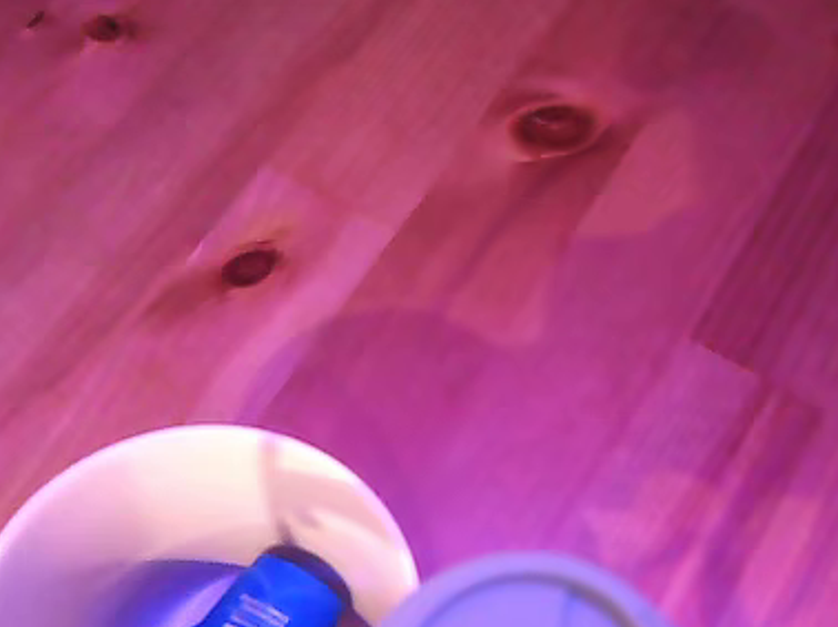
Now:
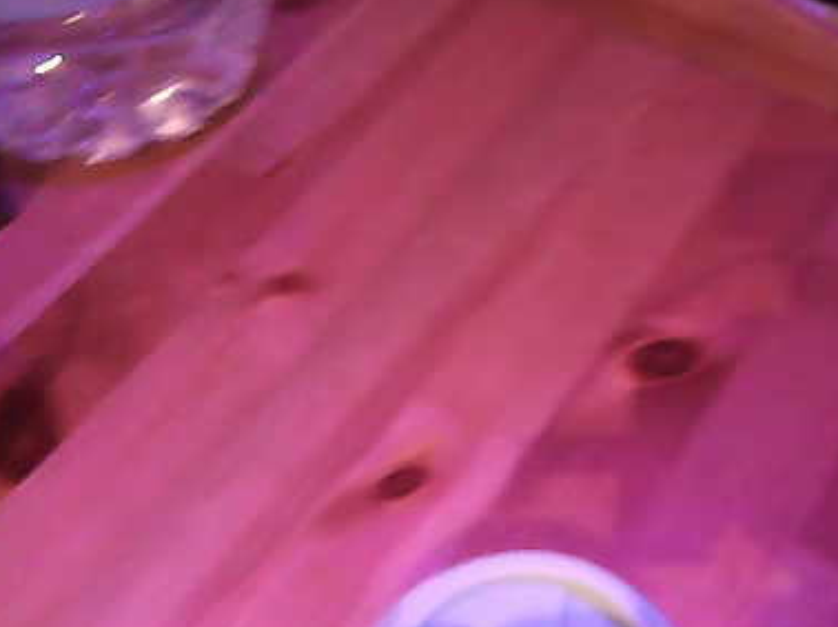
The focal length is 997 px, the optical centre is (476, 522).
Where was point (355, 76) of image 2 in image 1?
out of view
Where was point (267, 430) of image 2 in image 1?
[87, 204]
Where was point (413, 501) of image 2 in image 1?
[263, 290]
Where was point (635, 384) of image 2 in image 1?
[521, 156]
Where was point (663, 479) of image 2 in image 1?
[549, 267]
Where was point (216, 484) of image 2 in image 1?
[26, 266]
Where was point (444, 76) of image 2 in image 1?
out of view
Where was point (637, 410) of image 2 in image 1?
[522, 187]
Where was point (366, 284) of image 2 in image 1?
[206, 31]
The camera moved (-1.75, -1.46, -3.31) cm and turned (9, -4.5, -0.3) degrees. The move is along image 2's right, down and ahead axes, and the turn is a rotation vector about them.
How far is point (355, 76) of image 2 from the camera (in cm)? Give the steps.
Match in image 1: out of view, so can't triangulate
Depth by eye ≈ 44.0 cm
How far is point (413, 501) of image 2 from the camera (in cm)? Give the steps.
Match in image 1: (263, 290)
Lens distortion: small
Corrected for the turn = (263, 290) rotated by (-9, 4.5, 0.3) degrees = (349, 452)
Disparity in x = 349 - 413 = -64 px
Pixels from centre = 349 - 476 = -127 px
Depth = (focal length × move right - pixels from centre × move ahead) / disparity = (997 × (-1.75) - (-127) × (-3.31)) / (-64) = (-1744.75 - 420.37) / (-64) = -2165.12 / (-64) = 33.8 cm
